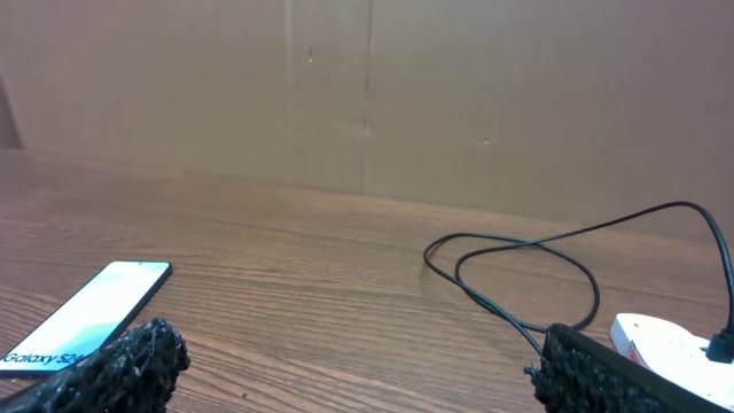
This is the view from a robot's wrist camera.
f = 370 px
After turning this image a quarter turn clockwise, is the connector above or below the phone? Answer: Below.
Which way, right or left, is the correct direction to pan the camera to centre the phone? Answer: Left.
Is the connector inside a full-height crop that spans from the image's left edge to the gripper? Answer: No.
